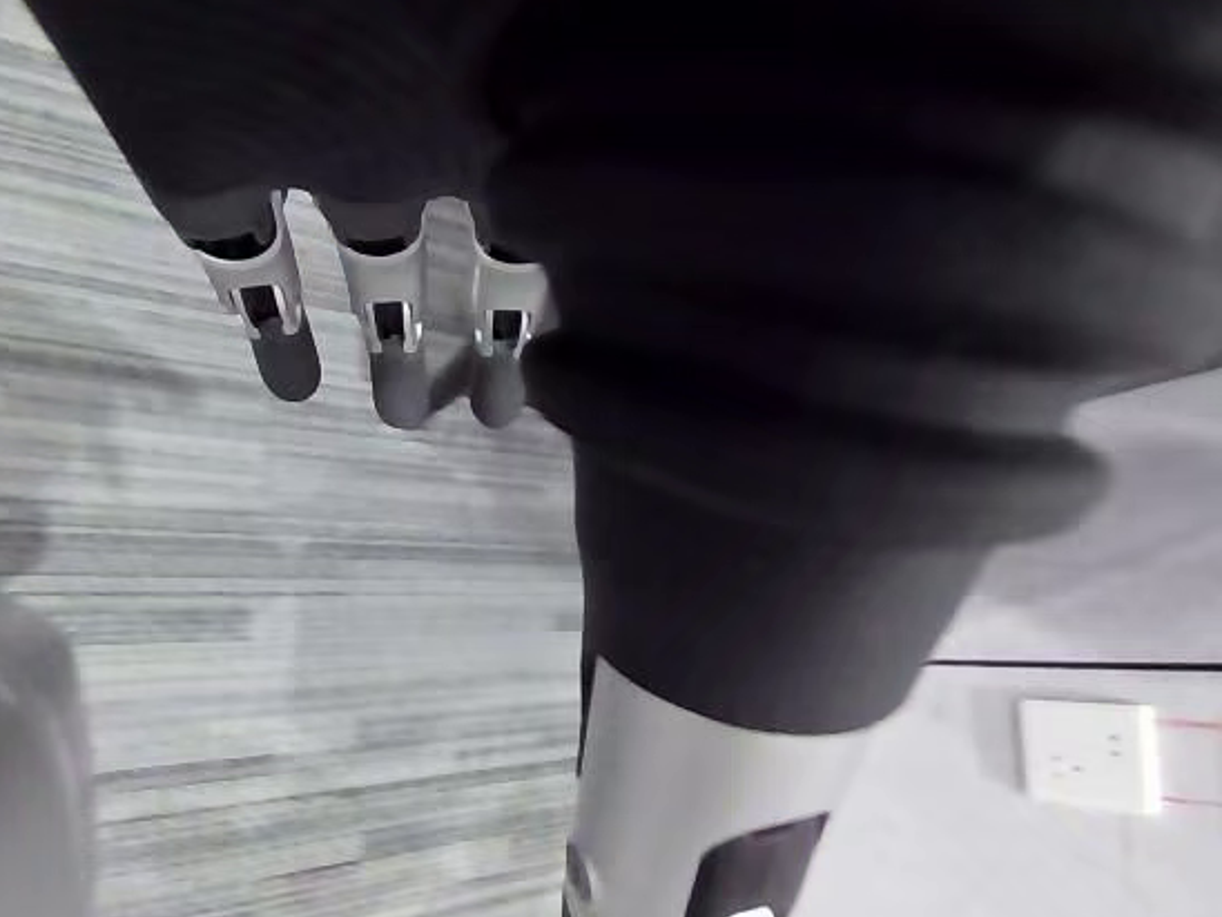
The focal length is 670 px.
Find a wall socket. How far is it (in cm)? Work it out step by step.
Position in the image: (1091, 750)
Edges: (1090, 703), (1090, 808)
Apparent span = 808 - 703 = 105 px
Real span ≈ 8.8 cm
Depth = focal length × real span / apparent span = 670 × 8.8 / 105 = 56.2 cm
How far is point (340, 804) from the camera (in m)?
0.608
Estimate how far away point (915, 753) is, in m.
0.690
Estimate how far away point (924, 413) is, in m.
0.048
